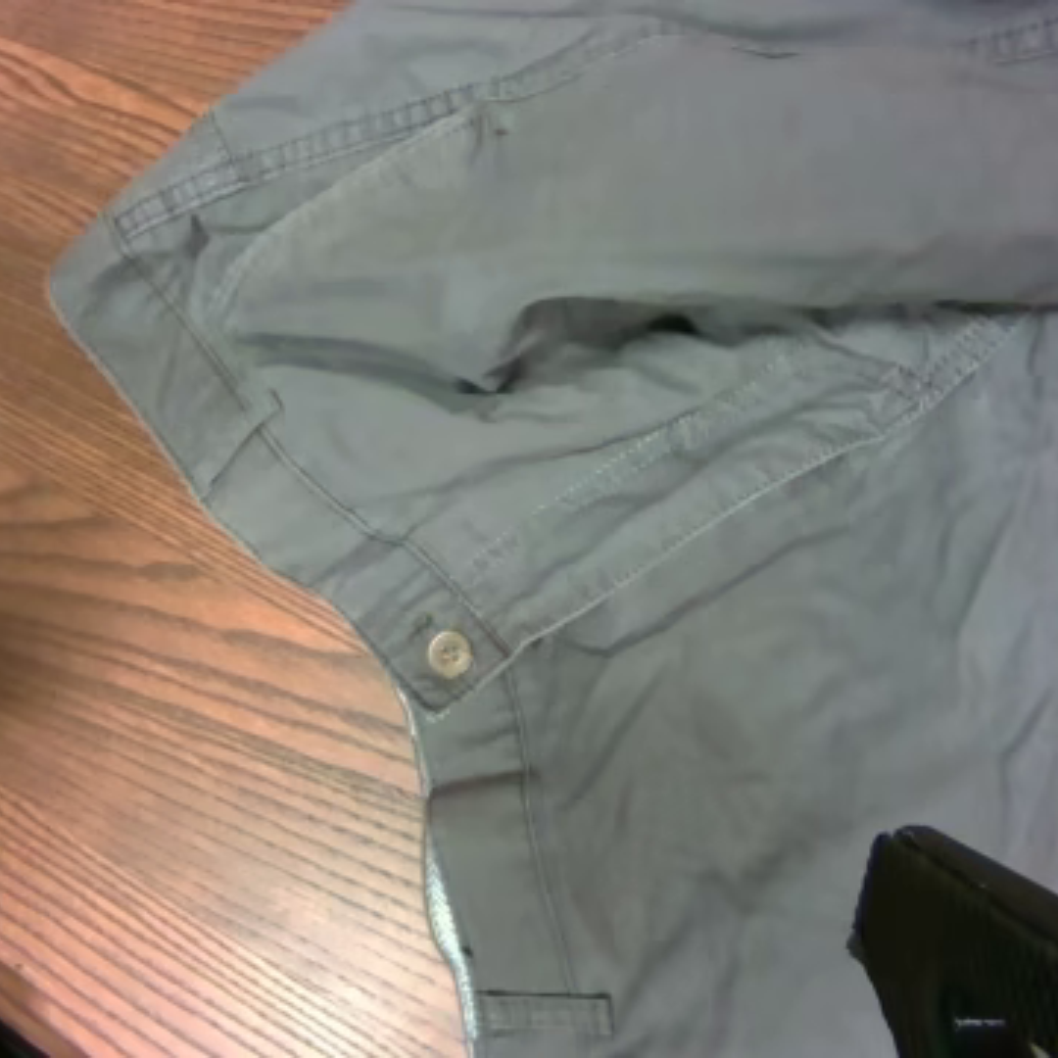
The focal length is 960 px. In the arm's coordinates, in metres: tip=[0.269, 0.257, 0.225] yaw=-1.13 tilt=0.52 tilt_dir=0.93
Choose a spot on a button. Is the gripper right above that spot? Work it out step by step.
Button: pixel (448, 653)
Where the gripper would land: (597, 648)
Gap right in the image ≈ -0.049 m
Gap up in the image ≈ -0.003 m
Image right, in the arm's axes = (cos(yaw), sin(yaw)) = (cos(-1.13), sin(-1.13)) = (0.427, -0.904)
Image up, in the arm's axes = (-sin(yaw), cos(yaw)) = (0.904, 0.427)
Move = gap right * image right + gap up * image up = -0.049 * (0.427, -0.904) + (-0.003) * (0.904, 0.427) = (-0.024, 0.043) m
New position = tip + move = (0.269, 0.257) + (-0.024, 0.043) = (0.245, 0.300) m
Length of the move = sqrt((-0.024)^2 + 0.043^2) = 0.049 m
Lined up (within 0.02 m)? 0.049 >= 0.02, so no
